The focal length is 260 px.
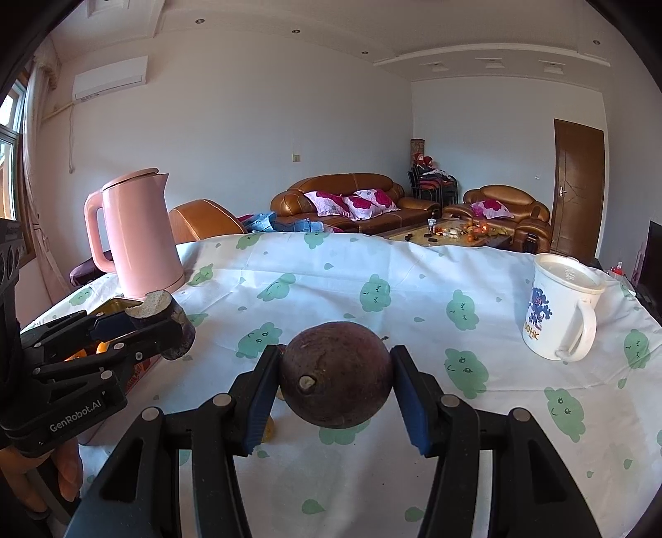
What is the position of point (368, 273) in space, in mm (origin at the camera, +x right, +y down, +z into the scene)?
(51, -17, 367)

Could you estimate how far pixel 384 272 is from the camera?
0.360 meters

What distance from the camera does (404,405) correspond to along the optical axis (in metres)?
0.088

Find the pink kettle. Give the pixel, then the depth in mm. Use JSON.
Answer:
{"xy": [136, 236], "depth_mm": 327}

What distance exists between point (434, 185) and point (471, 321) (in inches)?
149.53

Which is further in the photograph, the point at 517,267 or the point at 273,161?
the point at 273,161

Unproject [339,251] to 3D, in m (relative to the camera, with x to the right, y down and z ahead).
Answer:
(0.009, -0.052, 0.392)

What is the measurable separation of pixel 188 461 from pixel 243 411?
0.138 metres

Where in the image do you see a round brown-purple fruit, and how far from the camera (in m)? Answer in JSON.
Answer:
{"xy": [336, 372], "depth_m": 0.089}

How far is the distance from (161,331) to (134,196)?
330mm

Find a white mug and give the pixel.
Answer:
(562, 306)

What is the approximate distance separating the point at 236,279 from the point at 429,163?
4165 millimetres

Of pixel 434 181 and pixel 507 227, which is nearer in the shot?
pixel 507 227

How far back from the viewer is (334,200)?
2478 millimetres

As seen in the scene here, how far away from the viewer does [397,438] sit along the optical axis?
15.6cm

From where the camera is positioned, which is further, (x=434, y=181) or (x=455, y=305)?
(x=434, y=181)

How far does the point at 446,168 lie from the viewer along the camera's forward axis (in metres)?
3.682

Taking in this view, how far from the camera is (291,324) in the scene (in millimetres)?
298

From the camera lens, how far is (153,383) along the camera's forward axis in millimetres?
201

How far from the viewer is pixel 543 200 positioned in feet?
8.659
